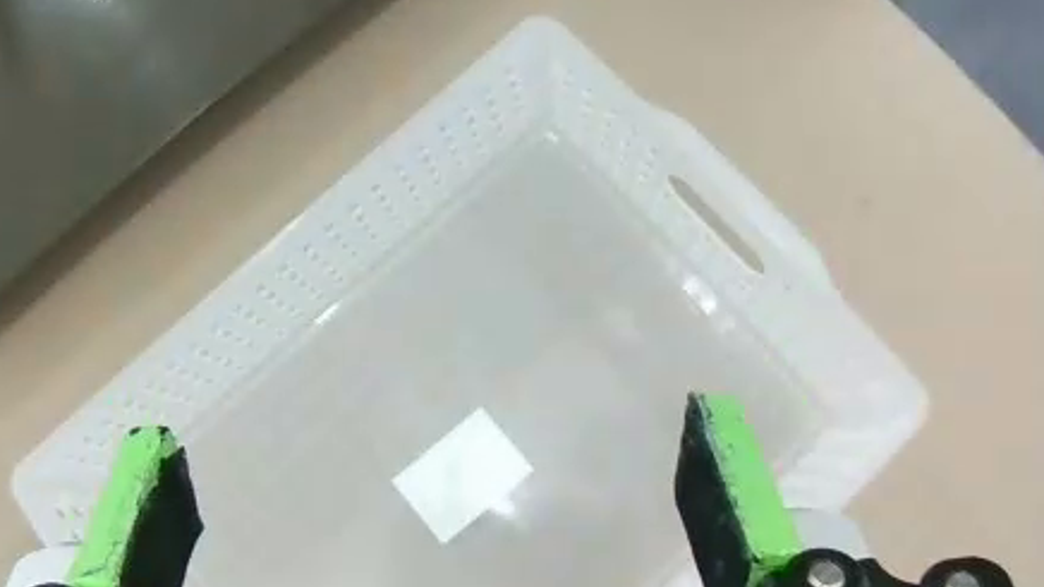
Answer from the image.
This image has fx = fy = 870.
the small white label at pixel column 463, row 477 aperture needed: 2.0 in
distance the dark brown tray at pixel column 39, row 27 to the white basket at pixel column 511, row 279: 12.1 in
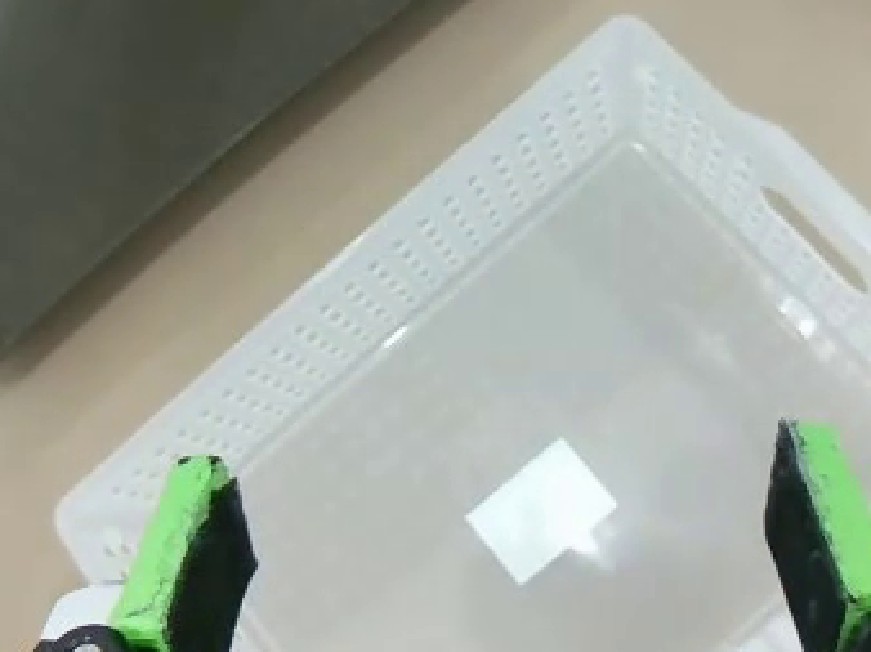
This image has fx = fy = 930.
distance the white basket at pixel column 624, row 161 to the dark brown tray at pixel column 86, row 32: 11.6 in
